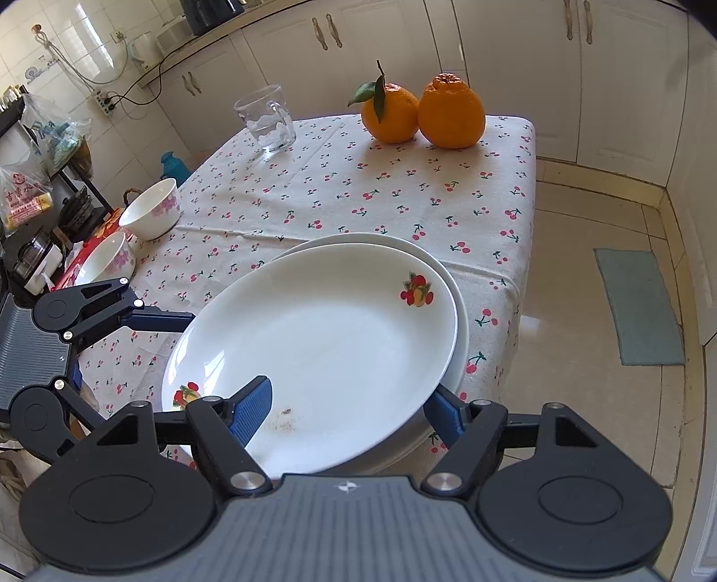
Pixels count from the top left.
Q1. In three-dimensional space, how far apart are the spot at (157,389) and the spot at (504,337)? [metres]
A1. About 0.305 meters.

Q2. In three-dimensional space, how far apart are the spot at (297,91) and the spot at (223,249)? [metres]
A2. About 1.168 meters.

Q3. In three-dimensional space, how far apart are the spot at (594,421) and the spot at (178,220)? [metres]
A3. About 0.928 meters.

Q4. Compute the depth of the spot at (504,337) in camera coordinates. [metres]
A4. About 0.221 meters.

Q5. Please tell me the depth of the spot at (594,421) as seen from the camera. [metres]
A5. About 0.577 meters.

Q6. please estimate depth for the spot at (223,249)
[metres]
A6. About 0.368 meters.

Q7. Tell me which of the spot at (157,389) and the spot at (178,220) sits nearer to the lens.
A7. The spot at (157,389).

